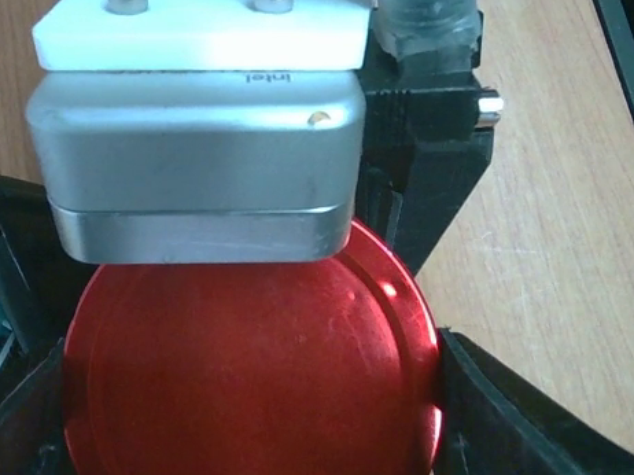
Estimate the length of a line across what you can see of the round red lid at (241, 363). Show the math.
True size ≈ 6.1 cm
Opposite edges: (65, 363), (438, 363)
Size in pixels = 438 - 65 = 373 px
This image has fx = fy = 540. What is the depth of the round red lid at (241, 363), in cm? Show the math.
Depth = focal length · true size / size in pixels = 540 · 6.1 / 373 = 8.8 cm
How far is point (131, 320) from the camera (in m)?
0.089
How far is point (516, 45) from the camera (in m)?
0.211
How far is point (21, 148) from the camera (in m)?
0.221
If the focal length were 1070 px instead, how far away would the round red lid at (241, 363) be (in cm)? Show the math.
Depth = focal length · true size / size in pixels = 1070 · 6.1 / 373 = 17.5 cm
